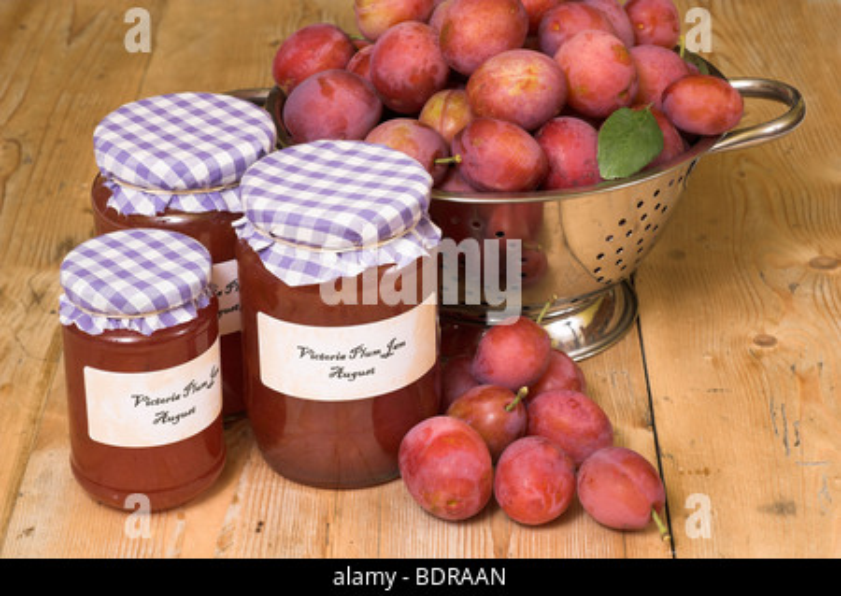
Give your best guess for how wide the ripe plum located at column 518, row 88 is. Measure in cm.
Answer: Maybe 4.7 centimetres.
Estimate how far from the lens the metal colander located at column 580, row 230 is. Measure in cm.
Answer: The camera is 107.9 centimetres from the metal colander located at column 580, row 230.
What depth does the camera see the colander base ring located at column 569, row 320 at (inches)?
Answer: I'd estimate 45.2 inches.
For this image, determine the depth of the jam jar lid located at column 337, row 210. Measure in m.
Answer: Its depth is about 0.974 metres.
